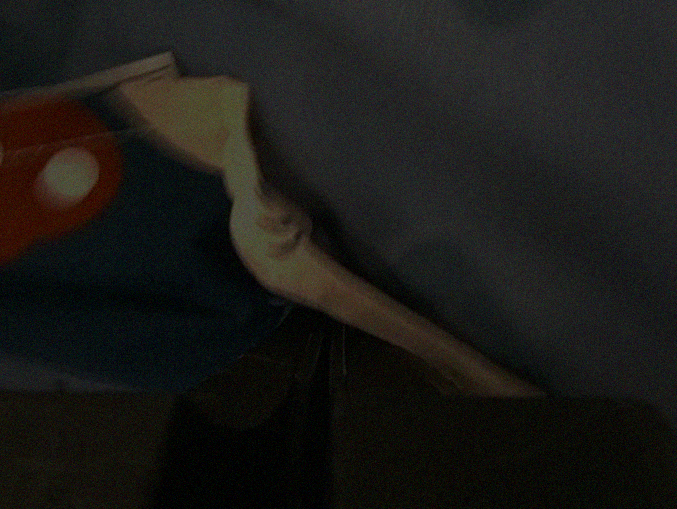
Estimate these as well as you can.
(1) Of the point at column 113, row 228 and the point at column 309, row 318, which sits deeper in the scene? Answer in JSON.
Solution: {"value": "point at column 113, row 228"}
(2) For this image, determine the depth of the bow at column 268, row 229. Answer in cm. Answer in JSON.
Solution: {"value_cm": 12}
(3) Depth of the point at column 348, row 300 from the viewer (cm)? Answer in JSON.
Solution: {"value_cm": 11}
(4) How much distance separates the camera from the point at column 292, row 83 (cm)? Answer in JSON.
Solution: {"value_cm": 12}
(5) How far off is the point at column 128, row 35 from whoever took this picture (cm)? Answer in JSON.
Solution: {"value_cm": 14}
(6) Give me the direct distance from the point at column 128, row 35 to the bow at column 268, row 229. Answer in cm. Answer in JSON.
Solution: {"value_cm": 6}
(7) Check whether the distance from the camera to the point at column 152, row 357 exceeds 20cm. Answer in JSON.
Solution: {"value": false}
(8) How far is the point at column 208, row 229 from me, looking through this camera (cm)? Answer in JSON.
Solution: {"value_cm": 14}
